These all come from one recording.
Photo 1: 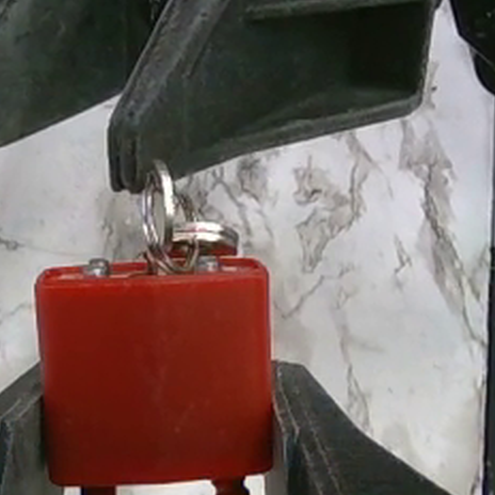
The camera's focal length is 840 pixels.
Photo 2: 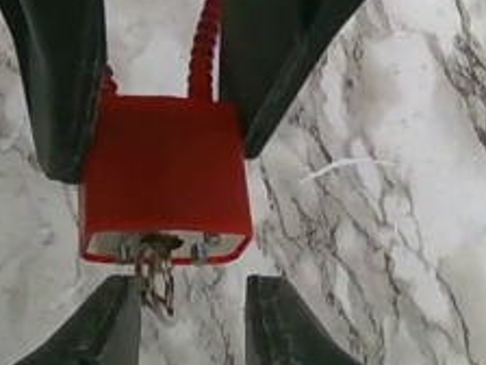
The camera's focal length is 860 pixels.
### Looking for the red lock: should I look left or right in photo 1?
left

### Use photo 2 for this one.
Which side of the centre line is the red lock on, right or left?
left

